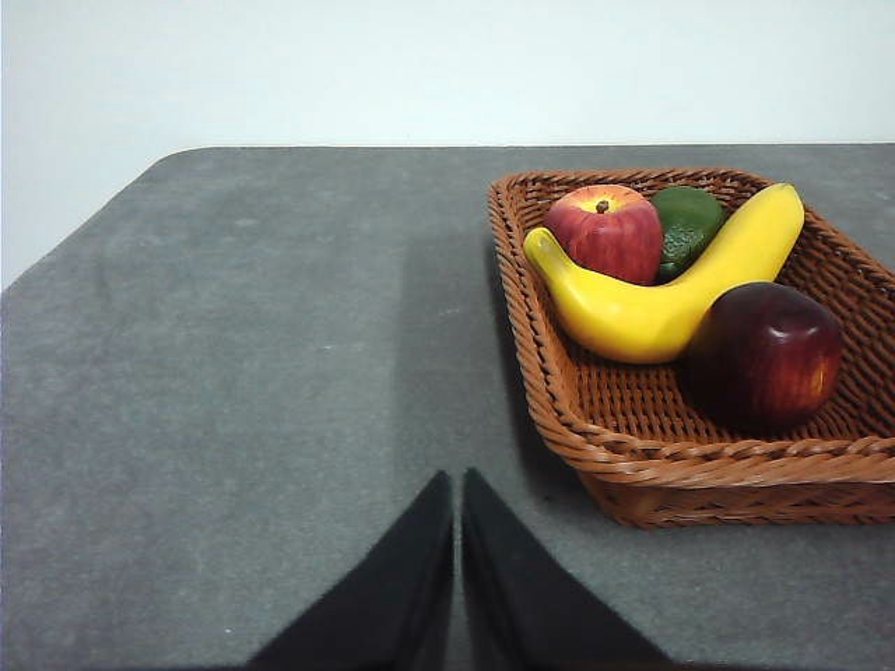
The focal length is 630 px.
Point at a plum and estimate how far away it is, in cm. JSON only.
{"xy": [768, 351], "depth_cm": 26.6}
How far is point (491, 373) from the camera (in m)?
0.345
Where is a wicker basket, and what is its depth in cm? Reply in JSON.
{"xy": [636, 445], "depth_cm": 21.0}
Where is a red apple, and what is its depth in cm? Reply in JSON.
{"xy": [604, 231], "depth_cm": 33.7}
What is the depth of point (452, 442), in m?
0.300
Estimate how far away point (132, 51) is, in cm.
62.8
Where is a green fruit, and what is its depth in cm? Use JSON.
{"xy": [690, 222], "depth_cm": 38.0}
